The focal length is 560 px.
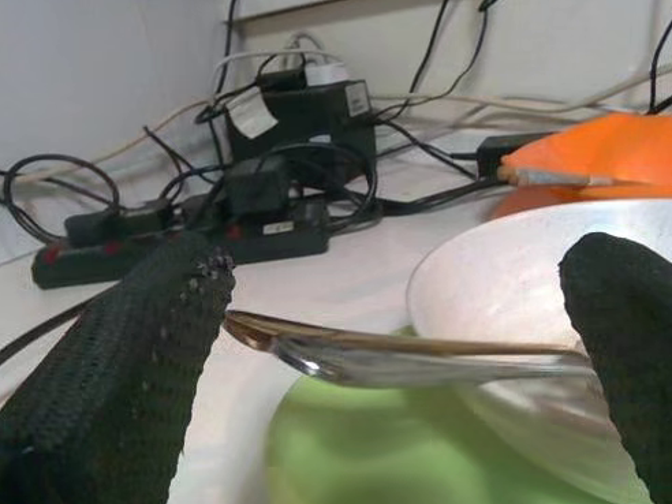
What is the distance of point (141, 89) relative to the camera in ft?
2.157

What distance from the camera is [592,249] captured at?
9.4 cm

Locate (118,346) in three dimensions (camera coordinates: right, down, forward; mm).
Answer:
(-26, 11, 68)

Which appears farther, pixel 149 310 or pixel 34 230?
pixel 34 230

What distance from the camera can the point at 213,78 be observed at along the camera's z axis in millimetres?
670

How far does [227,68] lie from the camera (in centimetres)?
70.8

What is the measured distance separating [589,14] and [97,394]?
59.4 cm

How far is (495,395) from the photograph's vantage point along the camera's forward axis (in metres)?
0.140

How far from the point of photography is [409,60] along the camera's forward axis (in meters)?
0.654

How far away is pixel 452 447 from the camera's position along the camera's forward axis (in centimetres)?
20.2

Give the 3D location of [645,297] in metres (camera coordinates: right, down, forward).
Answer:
(0.043, 0.006, 0.077)

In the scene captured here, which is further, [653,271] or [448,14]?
[448,14]

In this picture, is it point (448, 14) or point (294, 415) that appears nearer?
point (294, 415)

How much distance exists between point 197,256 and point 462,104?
583mm

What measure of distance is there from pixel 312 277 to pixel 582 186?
19.9 cm

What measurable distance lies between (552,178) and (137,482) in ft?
0.884

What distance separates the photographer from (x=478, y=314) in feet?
0.727

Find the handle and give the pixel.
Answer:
(359, 354)
